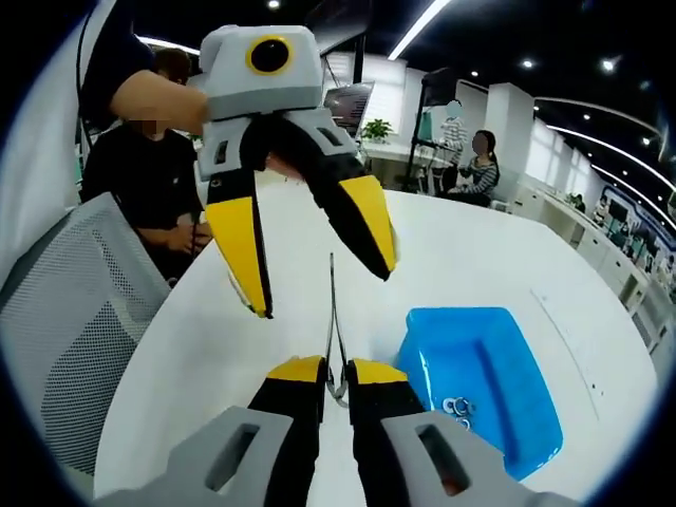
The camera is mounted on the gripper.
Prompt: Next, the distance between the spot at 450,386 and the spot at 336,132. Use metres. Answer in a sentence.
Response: The 3D distance between the spot at 450,386 and the spot at 336,132 comes to 0.223 m.

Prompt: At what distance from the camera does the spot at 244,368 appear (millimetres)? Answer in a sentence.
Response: Looking through the camera, the spot at 244,368 is about 166 mm away.

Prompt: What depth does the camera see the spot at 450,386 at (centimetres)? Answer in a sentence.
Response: The z-distance from the camera to the spot at 450,386 is 16.0 cm.

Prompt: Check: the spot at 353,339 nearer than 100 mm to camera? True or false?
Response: false

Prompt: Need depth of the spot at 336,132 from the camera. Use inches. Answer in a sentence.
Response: The estimated depth of the spot at 336,132 from the camera is 4.8 in.

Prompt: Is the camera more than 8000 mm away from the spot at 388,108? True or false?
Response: false

